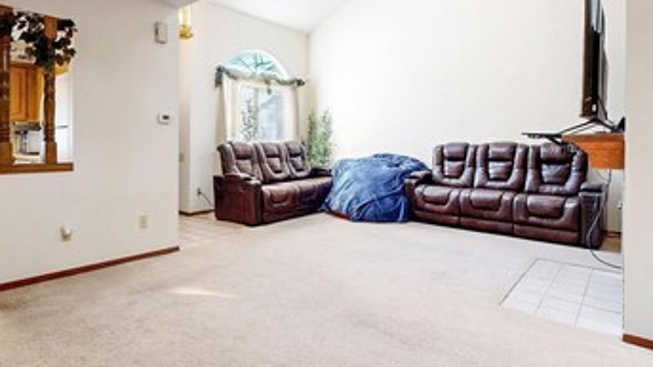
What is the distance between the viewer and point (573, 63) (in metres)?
5.04

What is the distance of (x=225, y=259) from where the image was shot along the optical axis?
347 centimetres

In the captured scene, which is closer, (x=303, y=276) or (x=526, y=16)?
(x=303, y=276)

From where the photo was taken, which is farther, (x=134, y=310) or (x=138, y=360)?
(x=134, y=310)

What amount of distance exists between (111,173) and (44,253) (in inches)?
28.6

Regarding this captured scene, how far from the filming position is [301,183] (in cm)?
557

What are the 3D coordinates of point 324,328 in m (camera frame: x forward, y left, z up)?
(2.33, 0.04, -0.75)

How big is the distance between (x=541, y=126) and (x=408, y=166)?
1622 millimetres

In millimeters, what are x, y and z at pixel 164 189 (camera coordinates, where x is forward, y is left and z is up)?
(3544, 1462, -36)

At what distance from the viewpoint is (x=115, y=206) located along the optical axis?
3176 mm

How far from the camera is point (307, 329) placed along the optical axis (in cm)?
229

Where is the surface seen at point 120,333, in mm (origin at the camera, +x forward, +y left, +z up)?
(2115, 1080, -763)

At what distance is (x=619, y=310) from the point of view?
9.15ft

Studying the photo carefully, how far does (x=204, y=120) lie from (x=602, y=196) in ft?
15.1

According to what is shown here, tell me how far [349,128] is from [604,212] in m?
3.53

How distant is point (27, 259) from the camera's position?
2698 mm

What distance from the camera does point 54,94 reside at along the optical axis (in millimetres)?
2776

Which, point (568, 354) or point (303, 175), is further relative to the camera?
point (303, 175)

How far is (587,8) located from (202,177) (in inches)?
180

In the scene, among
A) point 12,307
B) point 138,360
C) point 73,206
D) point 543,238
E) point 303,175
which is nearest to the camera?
point 138,360

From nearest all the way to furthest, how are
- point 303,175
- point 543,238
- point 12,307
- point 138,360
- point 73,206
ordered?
point 138,360, point 12,307, point 73,206, point 543,238, point 303,175

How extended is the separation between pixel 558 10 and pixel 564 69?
704 millimetres

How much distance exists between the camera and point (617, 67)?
4.76m
